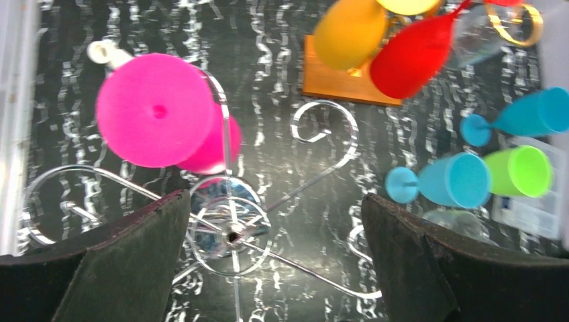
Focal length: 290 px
From the viewpoint of this photo, pixel 507,127 is 567 mm away.
Between pixel 148,259 and pixel 386,49, the more distant from the lens is pixel 386,49.
From where the picture was taken, pixel 257,252 is about 526 mm away.
The estimated depth of pixel 310,109 from the camera is 579 mm.
The estimated depth of pixel 35,178 from the camera is 465 mm.
Pixel 257,252 lies at a distance from pixel 310,109 of about 292 mm.
